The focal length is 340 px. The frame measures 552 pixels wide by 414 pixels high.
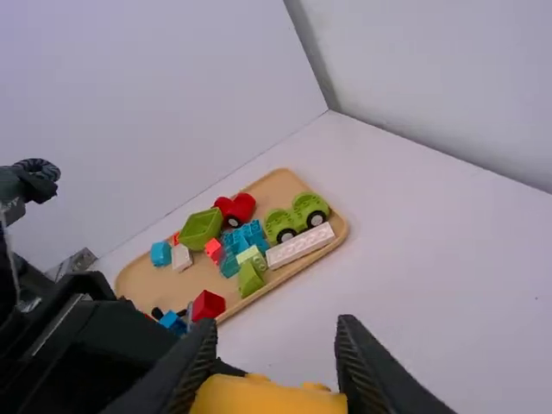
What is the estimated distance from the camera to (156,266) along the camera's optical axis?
600 millimetres

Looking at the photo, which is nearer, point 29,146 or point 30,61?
point 30,61

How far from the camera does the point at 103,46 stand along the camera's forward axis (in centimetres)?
57.9

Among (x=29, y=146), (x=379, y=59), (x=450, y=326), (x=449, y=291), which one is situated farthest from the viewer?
(x=29, y=146)

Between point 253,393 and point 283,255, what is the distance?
38.2 cm

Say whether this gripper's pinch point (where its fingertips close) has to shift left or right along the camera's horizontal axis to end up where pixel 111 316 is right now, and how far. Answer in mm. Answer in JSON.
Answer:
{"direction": "left", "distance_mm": 57}

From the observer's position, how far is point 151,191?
28.24 inches

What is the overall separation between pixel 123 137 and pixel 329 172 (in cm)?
40.3

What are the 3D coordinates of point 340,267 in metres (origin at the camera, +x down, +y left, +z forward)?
(0.069, -0.076, 0.409)

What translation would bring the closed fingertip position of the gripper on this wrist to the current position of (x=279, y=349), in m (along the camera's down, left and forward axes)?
(0.114, -0.001, 0.267)

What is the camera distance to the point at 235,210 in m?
0.562

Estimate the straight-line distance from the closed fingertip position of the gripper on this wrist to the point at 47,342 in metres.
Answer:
0.075

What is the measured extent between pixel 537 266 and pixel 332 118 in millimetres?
517

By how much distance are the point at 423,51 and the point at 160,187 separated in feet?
1.789

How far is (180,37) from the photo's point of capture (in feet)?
2.014

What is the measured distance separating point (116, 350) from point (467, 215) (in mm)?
386

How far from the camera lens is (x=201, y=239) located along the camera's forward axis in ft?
1.730

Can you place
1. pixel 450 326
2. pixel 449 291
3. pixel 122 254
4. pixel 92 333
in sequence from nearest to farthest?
pixel 92 333 < pixel 450 326 < pixel 449 291 < pixel 122 254

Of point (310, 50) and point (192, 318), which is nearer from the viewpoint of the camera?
point (192, 318)

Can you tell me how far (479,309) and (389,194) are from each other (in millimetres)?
205

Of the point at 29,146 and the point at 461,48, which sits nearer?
the point at 461,48

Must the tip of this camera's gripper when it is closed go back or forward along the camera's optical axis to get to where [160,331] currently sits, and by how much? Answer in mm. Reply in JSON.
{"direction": "forward", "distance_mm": 18}

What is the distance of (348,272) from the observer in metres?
0.399

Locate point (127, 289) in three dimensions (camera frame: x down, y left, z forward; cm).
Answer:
(13.8, 26.3, 59.1)

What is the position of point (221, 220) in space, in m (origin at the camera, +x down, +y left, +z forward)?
(0.015, 0.091, 0.556)

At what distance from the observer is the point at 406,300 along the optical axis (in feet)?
1.107

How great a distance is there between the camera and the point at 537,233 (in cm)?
32.8
